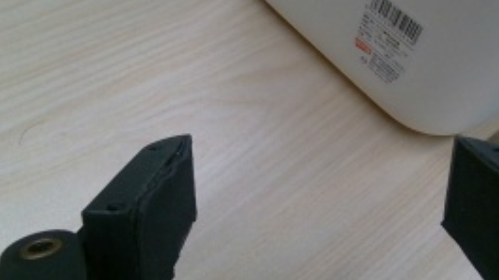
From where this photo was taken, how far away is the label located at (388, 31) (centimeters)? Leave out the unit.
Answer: 16.1
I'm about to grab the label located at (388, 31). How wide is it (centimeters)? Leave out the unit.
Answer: 2.6
